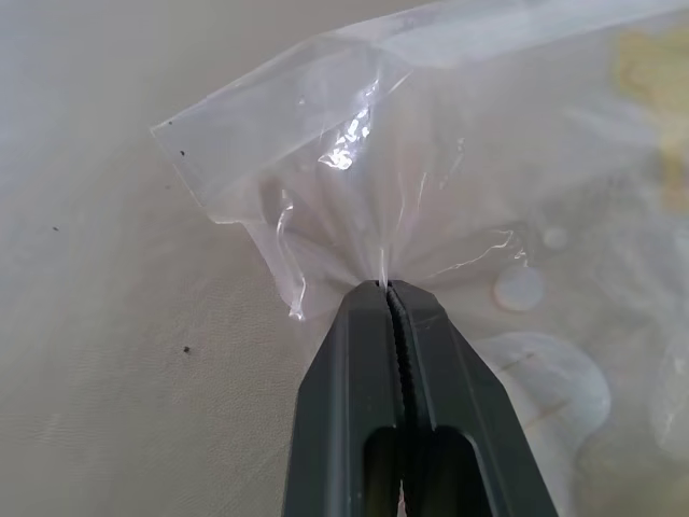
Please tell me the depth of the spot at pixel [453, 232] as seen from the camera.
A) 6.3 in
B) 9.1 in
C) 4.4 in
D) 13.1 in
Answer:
C) 4.4 in
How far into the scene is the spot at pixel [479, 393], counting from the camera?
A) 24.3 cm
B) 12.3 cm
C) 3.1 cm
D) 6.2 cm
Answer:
D) 6.2 cm
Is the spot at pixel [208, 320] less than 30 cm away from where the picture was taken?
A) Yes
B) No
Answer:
A) Yes
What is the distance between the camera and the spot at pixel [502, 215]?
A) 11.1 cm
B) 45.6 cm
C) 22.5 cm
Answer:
A) 11.1 cm
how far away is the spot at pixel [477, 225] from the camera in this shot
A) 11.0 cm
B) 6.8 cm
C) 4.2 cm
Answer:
A) 11.0 cm
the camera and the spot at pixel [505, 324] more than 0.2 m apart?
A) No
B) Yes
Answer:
A) No
